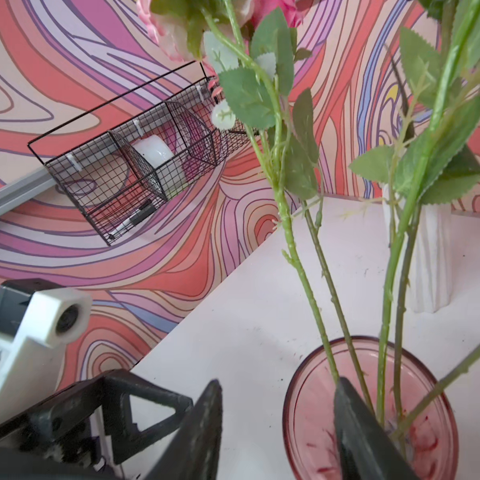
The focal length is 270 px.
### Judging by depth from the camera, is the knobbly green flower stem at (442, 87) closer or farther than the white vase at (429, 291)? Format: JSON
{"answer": "closer"}

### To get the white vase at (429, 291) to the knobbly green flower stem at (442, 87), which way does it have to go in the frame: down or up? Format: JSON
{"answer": "up"}

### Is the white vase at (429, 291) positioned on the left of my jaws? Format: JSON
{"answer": false}

